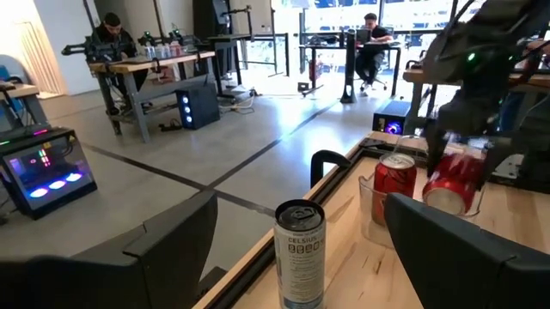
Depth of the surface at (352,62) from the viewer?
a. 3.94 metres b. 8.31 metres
a
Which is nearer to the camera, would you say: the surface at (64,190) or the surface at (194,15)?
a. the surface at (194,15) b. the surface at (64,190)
b
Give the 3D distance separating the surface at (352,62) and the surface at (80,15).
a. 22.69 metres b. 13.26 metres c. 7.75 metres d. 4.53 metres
d
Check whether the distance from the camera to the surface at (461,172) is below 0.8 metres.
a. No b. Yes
b
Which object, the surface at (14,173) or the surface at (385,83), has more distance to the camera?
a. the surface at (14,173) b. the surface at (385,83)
b
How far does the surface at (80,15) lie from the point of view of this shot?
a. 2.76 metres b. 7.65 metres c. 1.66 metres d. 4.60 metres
d
